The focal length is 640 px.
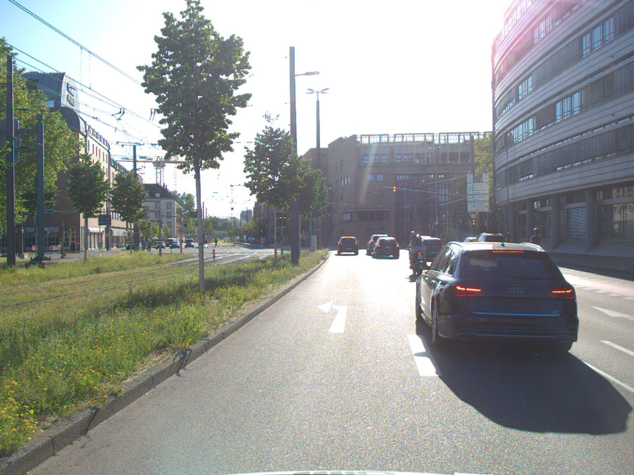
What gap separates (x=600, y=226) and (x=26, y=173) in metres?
51.6

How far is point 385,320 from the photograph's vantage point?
11.9 m

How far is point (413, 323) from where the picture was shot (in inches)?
455

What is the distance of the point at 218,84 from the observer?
42.9 ft

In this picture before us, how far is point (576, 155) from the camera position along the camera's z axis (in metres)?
42.7

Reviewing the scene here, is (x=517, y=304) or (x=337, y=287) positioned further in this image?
(x=337, y=287)

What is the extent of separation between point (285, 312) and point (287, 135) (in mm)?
13024

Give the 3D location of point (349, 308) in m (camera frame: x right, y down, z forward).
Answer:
(0.69, 1.46, 13.64)

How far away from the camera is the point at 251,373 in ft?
23.8

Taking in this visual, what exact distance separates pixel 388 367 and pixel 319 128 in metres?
51.9

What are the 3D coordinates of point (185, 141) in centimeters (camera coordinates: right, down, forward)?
(-267, -185, 1294)

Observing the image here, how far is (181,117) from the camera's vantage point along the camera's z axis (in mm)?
12577

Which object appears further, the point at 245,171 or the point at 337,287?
the point at 245,171

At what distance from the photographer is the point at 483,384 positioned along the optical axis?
6.87m

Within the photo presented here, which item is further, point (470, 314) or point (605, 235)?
point (605, 235)

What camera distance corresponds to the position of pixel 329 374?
7190 millimetres

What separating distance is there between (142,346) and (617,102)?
120 feet

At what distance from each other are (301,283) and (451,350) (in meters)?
12.4

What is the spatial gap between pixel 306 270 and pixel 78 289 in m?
8.46

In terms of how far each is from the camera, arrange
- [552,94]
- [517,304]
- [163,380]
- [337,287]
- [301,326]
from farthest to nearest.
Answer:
[552,94] → [337,287] → [301,326] → [517,304] → [163,380]

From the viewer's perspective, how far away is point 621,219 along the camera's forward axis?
1543 inches

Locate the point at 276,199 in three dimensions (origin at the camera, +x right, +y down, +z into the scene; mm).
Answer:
(-1592, -1444, 25295)

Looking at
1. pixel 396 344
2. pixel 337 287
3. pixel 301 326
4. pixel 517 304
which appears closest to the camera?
pixel 517 304
